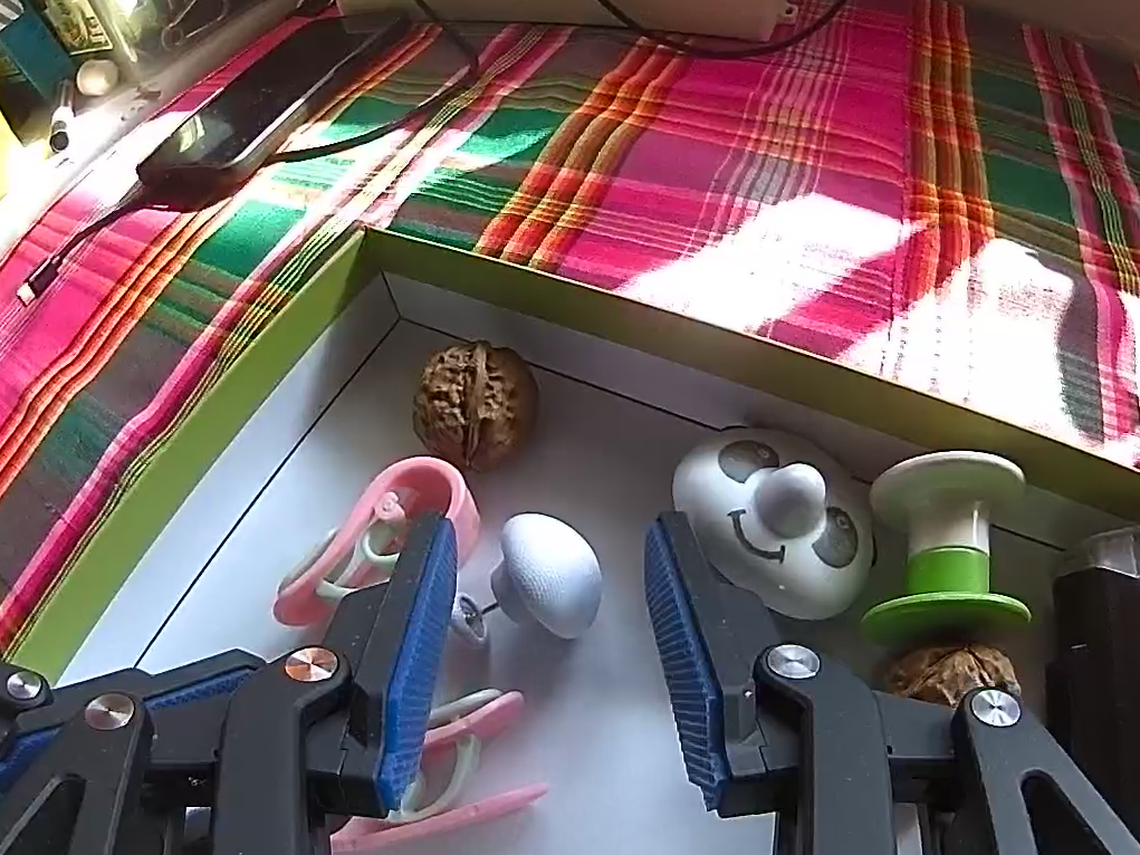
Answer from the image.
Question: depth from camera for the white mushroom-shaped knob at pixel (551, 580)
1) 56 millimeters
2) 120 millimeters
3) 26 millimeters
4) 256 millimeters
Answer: 2

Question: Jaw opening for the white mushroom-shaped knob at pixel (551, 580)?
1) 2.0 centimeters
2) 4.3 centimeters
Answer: 1

